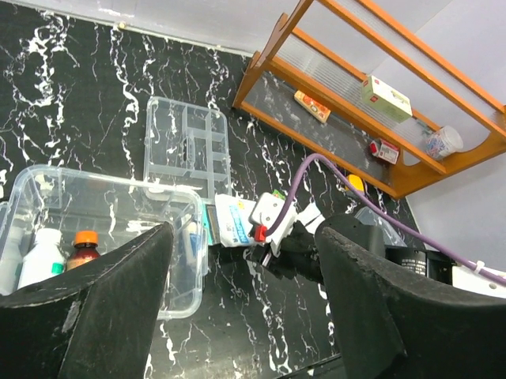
Are my finger tips less than 20 cm off from the white packet at pixel <234, 211>? Reply YES or NO.
=> NO.
does the brown bottle at pixel <87, 238> fall within 20 cm of gripper tips
Reply YES or NO.
=> NO.
Give the straight-line distance between the white bottle at pixel <44, 260> and the tool tip. Roughly is fine.
=> 34 cm in a straight line.
